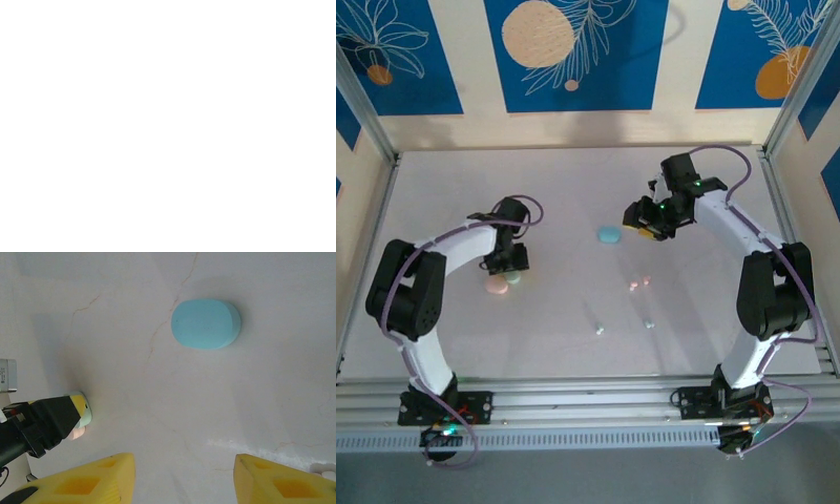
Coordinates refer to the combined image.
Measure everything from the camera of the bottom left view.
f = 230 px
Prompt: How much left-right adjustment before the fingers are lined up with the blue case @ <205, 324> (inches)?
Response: That's 0.7 in right.

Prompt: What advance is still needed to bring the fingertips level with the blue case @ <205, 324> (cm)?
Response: Around 11.2 cm to go.

